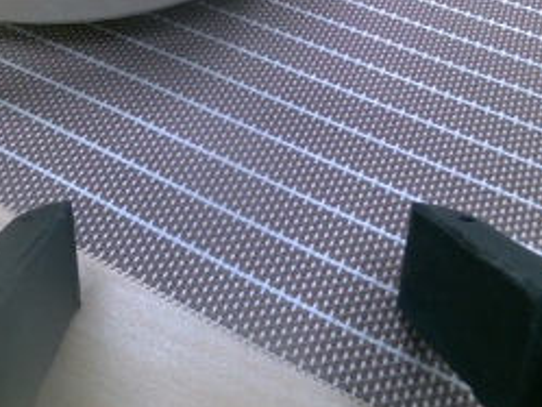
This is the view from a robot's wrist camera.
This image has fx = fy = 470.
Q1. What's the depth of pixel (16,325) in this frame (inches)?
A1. 2.3 inches

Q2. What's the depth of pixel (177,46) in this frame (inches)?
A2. 5.6 inches

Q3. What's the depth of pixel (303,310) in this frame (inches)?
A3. 4.2 inches

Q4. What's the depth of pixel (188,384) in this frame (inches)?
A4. 3.7 inches

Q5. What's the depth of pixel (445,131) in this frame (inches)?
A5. 5.4 inches

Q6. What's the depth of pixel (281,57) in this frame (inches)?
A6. 5.7 inches

